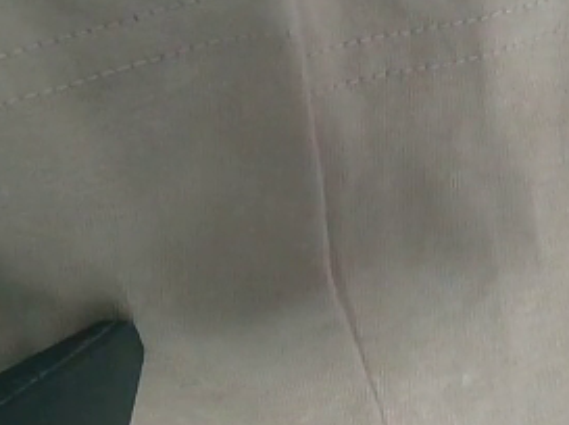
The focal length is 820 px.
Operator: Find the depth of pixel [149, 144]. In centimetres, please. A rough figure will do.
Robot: The depth is 14 cm.
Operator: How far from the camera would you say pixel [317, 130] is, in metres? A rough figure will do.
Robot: 0.15 m, roughly.
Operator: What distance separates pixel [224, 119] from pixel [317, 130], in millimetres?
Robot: Around 17 mm, point to point.
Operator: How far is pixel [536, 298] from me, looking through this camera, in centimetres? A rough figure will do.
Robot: The camera is 17 cm from pixel [536, 298].
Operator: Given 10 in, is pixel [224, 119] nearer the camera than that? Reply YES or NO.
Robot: YES
